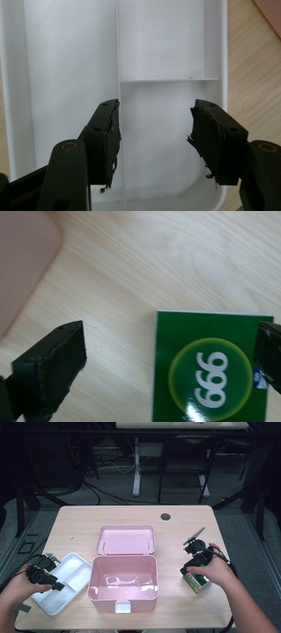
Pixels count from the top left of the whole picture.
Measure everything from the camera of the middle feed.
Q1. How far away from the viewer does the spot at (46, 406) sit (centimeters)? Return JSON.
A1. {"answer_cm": 6.5}

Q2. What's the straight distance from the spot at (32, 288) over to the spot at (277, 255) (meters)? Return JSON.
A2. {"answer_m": 0.255}

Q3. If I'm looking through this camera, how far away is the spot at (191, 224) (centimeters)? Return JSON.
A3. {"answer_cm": 19.3}

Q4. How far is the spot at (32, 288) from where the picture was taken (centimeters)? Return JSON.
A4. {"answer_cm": 19.7}

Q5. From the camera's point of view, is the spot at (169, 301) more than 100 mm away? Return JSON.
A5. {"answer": true}

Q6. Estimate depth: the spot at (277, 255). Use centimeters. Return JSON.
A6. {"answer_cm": 19.0}

